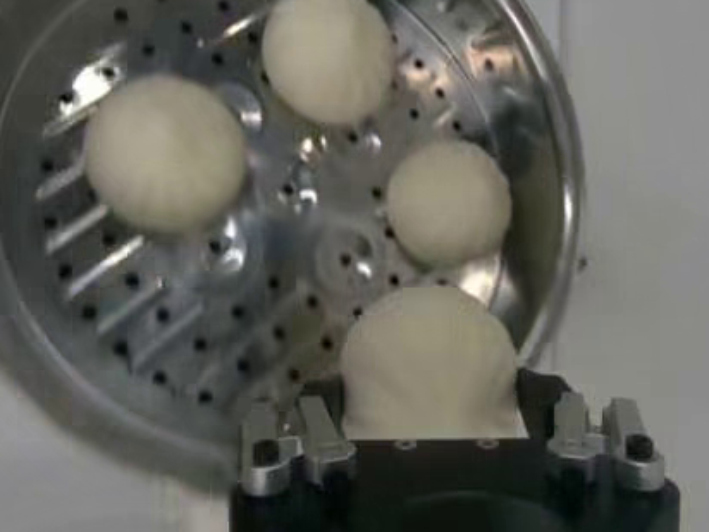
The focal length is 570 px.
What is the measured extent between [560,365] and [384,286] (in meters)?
0.240

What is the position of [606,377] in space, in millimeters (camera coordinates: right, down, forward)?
(227, 100, 495)

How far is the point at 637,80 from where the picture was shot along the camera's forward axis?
0.538 metres

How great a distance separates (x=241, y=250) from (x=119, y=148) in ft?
0.259

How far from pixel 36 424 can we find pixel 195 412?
18.4 centimetres

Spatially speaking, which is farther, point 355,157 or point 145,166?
point 355,157

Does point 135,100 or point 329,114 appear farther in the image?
point 329,114

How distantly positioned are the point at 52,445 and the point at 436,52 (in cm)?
36.7

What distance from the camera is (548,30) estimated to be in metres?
0.546

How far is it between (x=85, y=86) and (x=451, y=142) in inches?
7.71

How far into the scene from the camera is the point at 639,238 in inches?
20.58

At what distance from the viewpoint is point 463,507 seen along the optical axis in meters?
0.131

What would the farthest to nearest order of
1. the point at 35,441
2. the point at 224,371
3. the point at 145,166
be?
the point at 35,441 → the point at 224,371 → the point at 145,166

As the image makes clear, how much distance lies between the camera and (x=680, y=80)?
55.1 centimetres

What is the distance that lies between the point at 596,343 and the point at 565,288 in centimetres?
25.2

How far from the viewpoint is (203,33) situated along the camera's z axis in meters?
0.317

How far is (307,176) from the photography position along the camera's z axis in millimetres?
324

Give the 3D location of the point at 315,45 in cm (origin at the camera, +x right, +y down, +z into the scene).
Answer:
(-1.9, -11.0, 28.6)

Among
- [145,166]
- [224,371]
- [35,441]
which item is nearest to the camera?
[145,166]

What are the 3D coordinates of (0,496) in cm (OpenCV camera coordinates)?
(-23.1, 15.1, 40.0)

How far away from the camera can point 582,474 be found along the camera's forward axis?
143 mm

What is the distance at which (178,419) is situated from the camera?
28.8cm

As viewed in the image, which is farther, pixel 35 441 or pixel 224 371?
pixel 35 441
